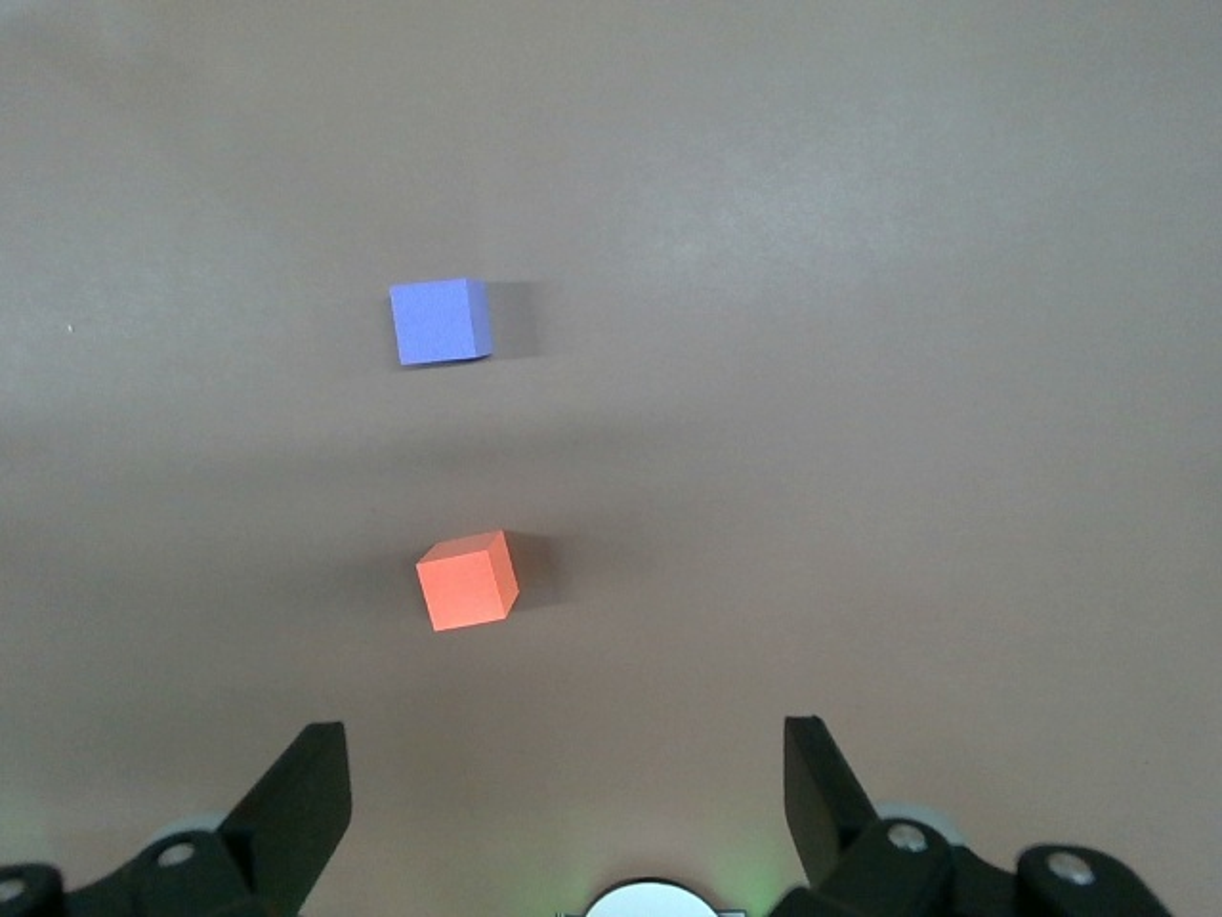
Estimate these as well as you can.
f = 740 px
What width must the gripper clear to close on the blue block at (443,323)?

2.8in

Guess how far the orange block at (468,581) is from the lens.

23.7in

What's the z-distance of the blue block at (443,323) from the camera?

22.0in

